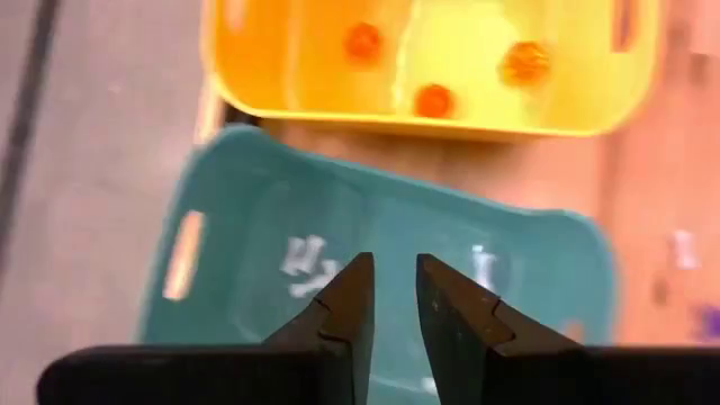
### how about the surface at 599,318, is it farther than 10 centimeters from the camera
Yes.

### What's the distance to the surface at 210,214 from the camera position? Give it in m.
0.198 meters.

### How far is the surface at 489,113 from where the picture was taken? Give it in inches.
9.3 inches.

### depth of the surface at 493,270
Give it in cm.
23.1 centimeters.

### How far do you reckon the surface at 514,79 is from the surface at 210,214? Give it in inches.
8.0 inches.

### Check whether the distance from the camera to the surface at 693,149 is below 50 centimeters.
Yes.

